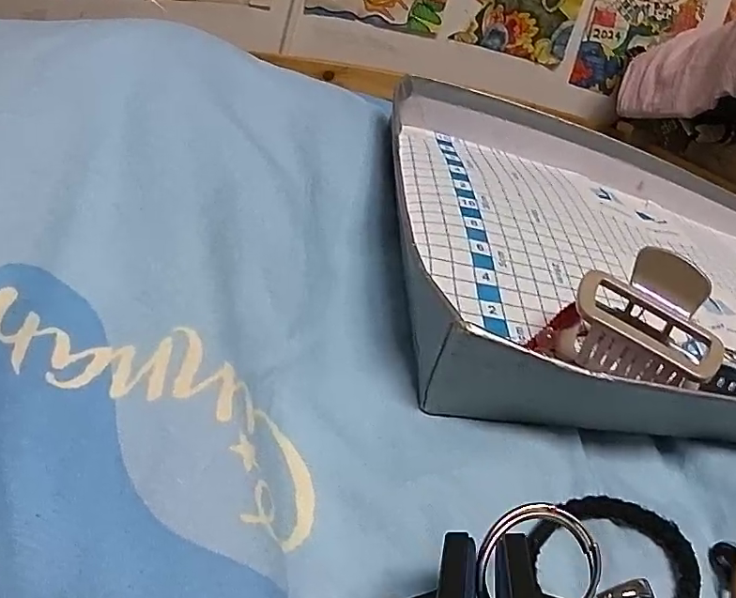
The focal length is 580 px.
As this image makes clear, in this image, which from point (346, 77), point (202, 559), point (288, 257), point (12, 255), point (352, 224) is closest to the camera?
point (202, 559)

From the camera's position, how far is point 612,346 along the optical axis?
192mm

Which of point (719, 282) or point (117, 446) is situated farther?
point (719, 282)

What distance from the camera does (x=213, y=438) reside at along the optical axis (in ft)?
0.425

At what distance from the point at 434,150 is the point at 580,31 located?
2.958 ft

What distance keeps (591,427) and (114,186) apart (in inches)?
7.18

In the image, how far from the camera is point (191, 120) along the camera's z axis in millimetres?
226

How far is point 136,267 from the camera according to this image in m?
0.161

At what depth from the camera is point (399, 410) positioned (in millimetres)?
170

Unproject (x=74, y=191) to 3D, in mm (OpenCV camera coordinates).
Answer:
(-96, -38, 170)

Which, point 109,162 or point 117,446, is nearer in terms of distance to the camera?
point 117,446

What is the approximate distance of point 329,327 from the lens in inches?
7.38

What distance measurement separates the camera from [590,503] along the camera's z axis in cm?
15.1

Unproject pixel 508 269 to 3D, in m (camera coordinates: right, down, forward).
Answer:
(0.061, -0.013, 0.248)

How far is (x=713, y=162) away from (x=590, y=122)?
30.5 centimetres

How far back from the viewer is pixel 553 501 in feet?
0.496
